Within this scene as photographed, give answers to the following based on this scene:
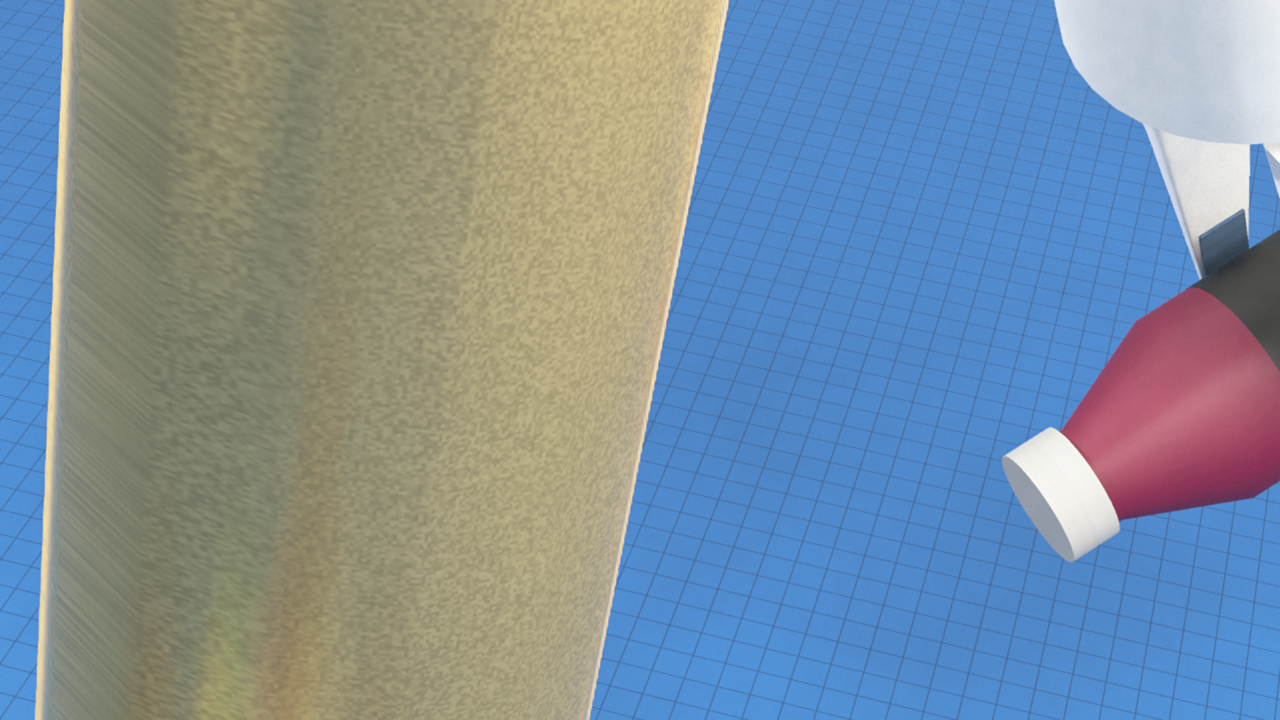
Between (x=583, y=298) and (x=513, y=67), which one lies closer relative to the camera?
(x=513, y=67)

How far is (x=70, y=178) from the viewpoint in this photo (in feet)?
0.905

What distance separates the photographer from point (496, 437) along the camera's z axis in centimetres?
27.3

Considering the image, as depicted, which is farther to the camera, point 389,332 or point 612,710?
point 612,710

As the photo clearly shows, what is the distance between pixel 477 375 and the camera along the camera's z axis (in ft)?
0.874

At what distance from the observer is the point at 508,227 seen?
0.257 meters

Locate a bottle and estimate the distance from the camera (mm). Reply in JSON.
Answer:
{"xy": [1167, 414], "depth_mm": 579}

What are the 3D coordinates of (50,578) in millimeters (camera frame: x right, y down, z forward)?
(-73, 27, 308)

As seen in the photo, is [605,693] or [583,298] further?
[605,693]

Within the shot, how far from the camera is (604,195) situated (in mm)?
262

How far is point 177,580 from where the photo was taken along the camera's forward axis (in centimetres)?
28.3

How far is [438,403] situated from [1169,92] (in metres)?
0.247

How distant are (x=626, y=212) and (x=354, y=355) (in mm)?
33

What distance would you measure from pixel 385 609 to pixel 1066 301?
811 mm

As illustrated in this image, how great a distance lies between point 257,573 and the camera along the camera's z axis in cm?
27.7

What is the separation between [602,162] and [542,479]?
0.133 feet

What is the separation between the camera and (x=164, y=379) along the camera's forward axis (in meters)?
0.270

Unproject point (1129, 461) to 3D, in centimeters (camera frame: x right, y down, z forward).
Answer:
(11.5, 2.4, 58.3)
